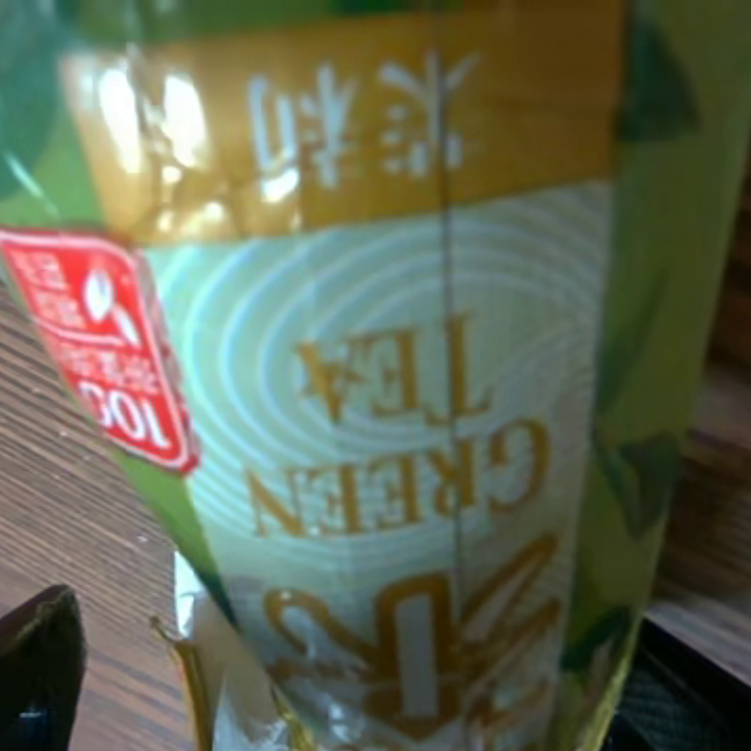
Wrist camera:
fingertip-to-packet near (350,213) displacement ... 0.1 inches to the right / 2.5 inches up / 1.3 inches back
